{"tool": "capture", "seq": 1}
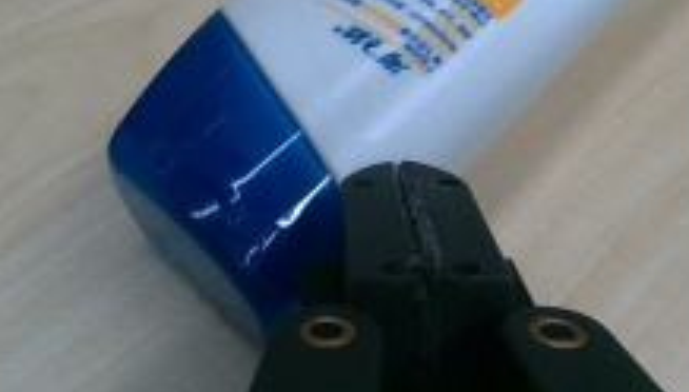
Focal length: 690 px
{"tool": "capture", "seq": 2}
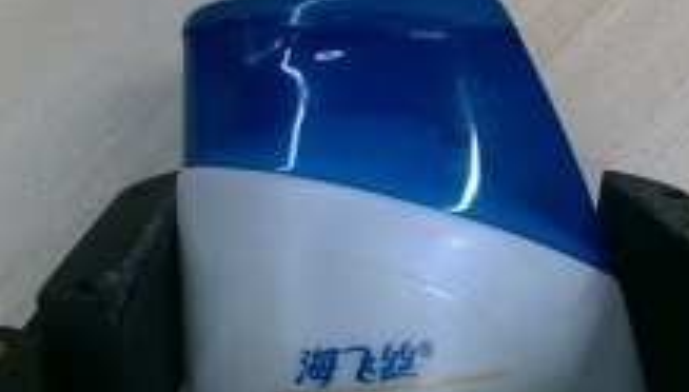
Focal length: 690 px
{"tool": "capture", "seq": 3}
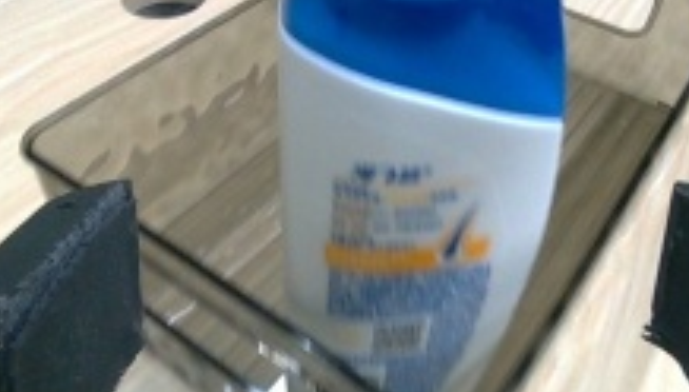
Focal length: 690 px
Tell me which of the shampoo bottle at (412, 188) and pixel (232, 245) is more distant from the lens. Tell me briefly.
Pixel (232, 245).

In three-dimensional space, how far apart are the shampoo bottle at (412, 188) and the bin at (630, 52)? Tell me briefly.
roughly 26.4 cm

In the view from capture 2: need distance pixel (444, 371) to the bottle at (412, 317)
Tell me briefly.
roughly 0.6 cm

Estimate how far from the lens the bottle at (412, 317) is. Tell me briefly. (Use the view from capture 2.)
Depth: 6.5 cm.

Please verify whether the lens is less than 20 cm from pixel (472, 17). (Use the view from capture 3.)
Yes

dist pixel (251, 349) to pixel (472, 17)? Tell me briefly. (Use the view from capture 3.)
About 11.3 cm.

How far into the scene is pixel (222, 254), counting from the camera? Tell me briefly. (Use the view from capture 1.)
About 9.2 cm.

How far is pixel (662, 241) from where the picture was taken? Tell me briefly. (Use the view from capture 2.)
About 7.8 cm.

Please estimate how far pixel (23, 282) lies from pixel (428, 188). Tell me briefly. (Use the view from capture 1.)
Roughly 8.2 cm.

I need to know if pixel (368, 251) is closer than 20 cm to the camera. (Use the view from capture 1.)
Yes

